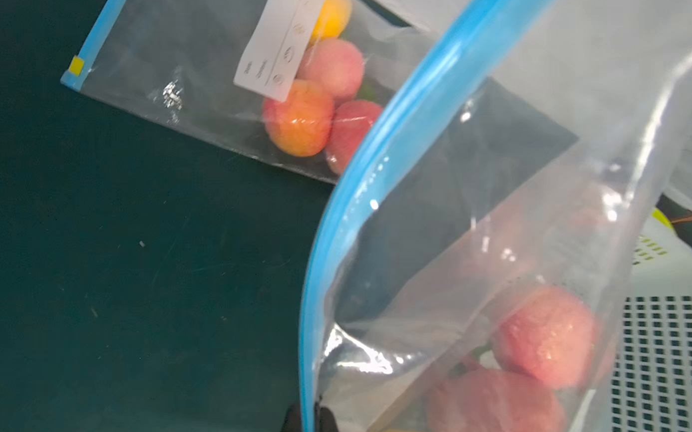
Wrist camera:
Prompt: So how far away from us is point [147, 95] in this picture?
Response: 30.2 centimeters.

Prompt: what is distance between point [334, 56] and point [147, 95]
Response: Roughly 17.8 centimeters.

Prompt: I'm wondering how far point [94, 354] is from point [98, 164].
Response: 14.6 centimeters

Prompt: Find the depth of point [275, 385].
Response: Estimated at 28.1 centimeters.

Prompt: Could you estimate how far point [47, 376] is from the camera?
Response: About 21.3 centimeters from the camera.

